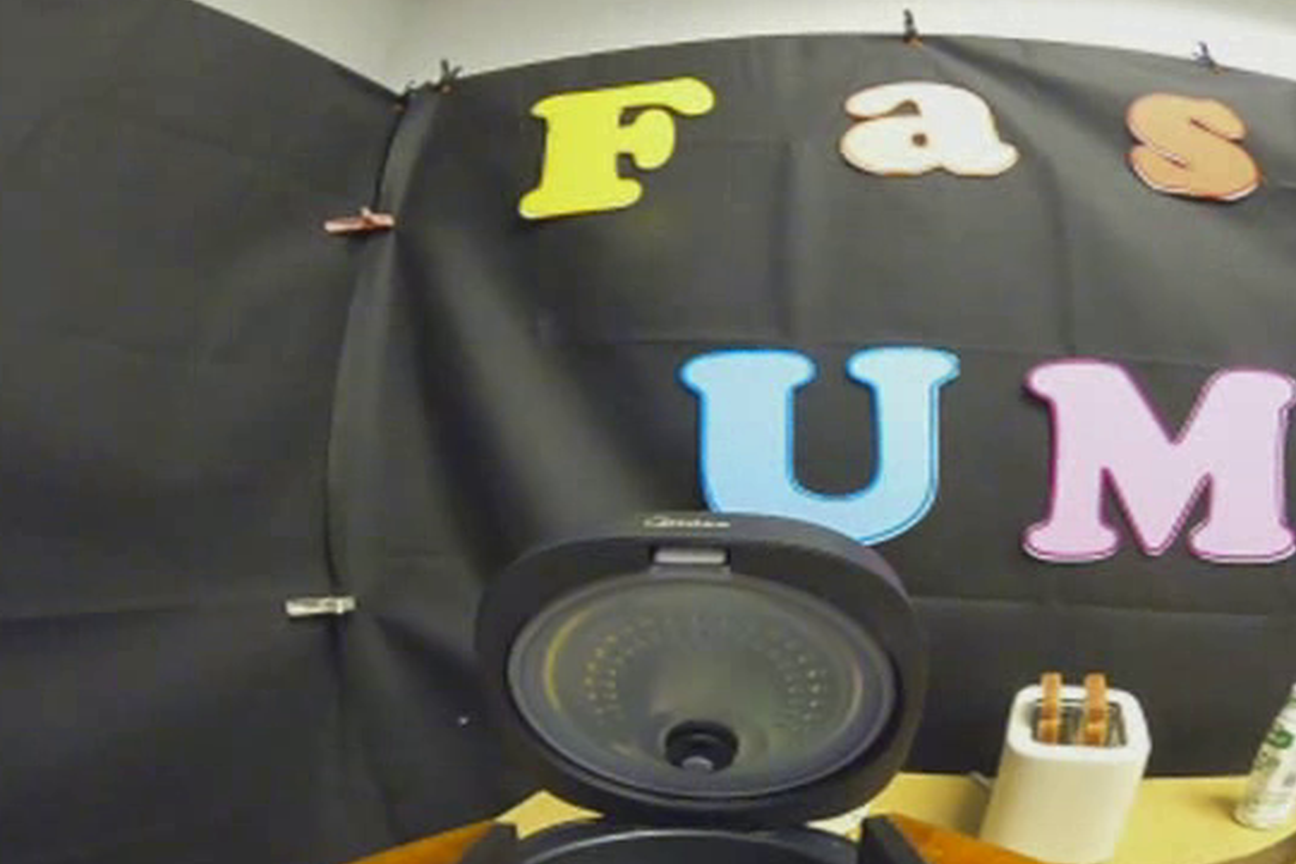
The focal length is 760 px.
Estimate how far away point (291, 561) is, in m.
1.003
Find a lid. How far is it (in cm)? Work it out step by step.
Location: (698, 640)
Opposite edges: (485, 670), (923, 670)
Size in the image = 923 - 485 = 438 px
True size: about 24.4 cm
Distance = focal length * true size / size in the image = 760 * 24.4 / 438 = 42.3 cm
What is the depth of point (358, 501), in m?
1.052
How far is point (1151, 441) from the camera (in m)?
0.812
